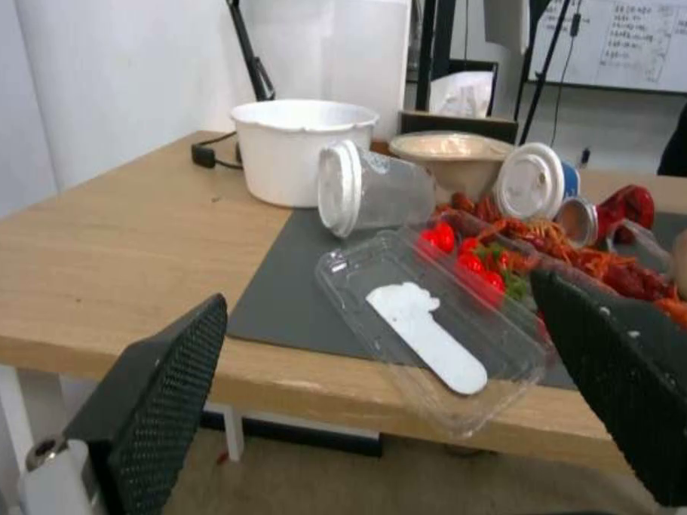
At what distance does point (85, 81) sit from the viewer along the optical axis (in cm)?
88.3

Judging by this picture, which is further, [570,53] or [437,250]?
[570,53]

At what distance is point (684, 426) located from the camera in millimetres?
66

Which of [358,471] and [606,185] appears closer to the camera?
[606,185]

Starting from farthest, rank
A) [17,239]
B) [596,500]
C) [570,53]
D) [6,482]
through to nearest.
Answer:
[570,53], [596,500], [6,482], [17,239]

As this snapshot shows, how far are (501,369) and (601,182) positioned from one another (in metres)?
0.60

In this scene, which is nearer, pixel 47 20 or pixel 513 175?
pixel 513 175

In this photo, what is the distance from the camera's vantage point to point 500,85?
100.32 inches

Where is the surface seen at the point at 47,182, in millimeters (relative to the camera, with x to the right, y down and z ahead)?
(-741, -140, 916)

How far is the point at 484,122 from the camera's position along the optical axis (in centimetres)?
69.0

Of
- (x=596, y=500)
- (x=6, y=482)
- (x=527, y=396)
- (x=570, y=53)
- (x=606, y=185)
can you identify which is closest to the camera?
(x=527, y=396)

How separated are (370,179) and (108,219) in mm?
334

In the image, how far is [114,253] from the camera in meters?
0.39

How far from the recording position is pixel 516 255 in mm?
362

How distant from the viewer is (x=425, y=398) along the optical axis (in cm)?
24.6

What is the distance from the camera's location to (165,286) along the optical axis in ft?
1.14

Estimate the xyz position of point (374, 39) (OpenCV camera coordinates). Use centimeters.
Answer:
(6.4, -32.4, 72.9)

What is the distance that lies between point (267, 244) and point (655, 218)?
58.1cm

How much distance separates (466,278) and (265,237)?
0.23 meters

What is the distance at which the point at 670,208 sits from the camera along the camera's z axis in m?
0.59

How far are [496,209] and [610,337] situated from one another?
41.2 centimetres

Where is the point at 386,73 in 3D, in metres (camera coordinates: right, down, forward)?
(0.090, -0.280, 0.748)

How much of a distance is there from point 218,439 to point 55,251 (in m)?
0.87
